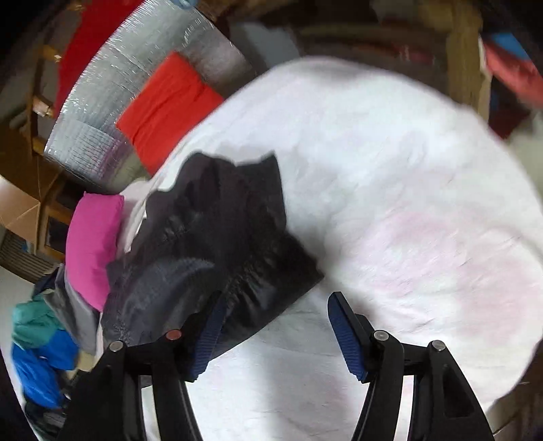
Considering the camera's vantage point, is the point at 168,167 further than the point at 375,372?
Yes

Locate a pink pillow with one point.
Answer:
(92, 237)

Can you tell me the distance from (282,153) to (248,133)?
0.119m

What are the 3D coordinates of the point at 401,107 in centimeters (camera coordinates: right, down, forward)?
(13.9, -14.5, 16.5)

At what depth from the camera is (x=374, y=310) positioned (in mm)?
131

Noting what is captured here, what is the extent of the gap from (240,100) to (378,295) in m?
0.483

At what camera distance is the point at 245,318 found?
0.540 ft

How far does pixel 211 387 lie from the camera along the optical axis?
0.621 feet

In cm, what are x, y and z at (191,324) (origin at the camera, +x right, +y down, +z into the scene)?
(-3.5, 3.7, 7.9)

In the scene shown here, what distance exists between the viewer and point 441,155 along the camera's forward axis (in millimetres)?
130

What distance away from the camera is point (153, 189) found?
49.1 cm

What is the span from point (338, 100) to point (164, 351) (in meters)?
0.325

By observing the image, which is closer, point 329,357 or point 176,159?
point 329,357

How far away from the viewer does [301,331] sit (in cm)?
16.3

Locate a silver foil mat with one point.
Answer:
(112,102)

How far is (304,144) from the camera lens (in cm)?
24.2

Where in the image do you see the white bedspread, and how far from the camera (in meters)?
(390, 170), 0.157 meters

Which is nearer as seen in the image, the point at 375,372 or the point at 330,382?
the point at 375,372

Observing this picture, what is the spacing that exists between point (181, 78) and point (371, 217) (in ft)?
2.348

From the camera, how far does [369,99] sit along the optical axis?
0.649 feet

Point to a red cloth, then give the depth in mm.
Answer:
(170,102), 511 mm

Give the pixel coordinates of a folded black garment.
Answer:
(210,237)
